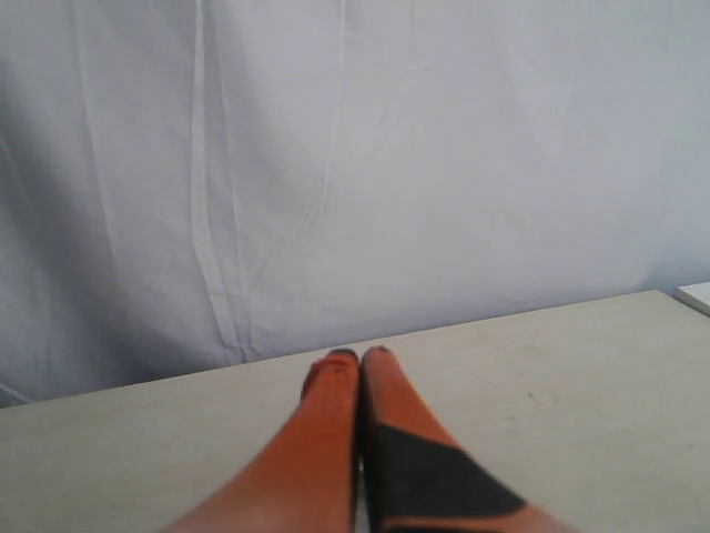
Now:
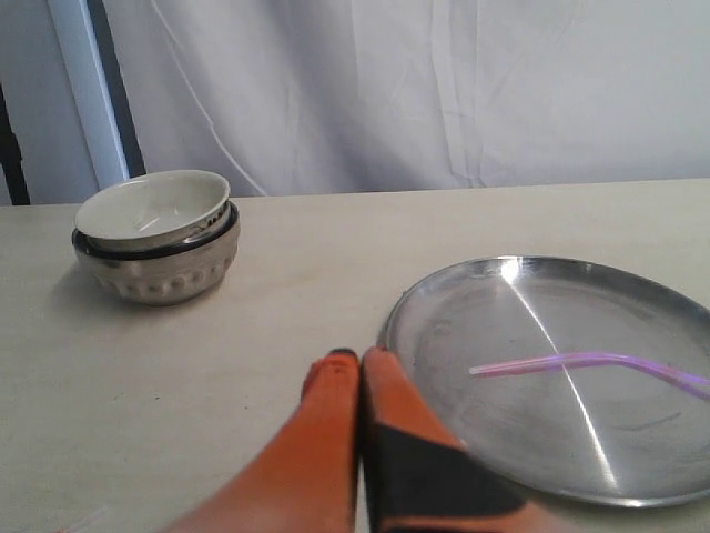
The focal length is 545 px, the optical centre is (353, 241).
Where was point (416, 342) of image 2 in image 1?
out of view
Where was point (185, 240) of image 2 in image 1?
out of view
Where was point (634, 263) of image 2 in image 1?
hidden
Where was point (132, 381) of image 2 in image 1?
out of view
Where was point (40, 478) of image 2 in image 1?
out of view
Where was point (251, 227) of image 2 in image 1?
out of view
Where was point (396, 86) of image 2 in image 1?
[159, 274]
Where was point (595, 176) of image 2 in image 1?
[352, 332]
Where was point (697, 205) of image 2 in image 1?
[428, 369]
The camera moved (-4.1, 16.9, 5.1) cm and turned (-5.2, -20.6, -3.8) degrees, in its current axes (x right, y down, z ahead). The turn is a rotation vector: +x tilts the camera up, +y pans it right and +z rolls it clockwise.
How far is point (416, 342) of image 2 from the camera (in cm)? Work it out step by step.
Same point in image 1: out of view, so can't triangulate
Depth by eye: about 42.5 cm
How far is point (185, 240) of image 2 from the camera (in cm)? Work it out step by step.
Same point in image 1: out of view, so can't triangulate
Depth by eye: about 43.8 cm
